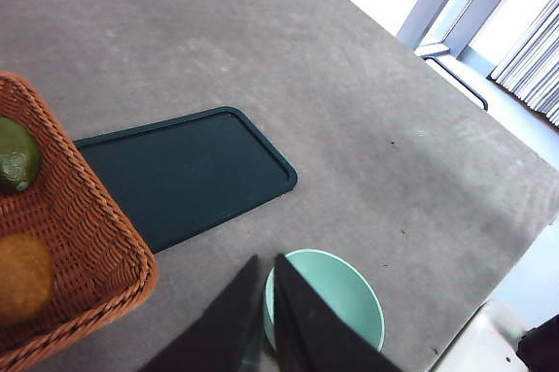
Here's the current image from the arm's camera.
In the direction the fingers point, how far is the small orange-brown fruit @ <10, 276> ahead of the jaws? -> approx. 6.6 in
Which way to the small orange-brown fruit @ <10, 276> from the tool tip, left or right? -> left
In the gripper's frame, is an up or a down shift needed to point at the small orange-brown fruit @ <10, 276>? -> down
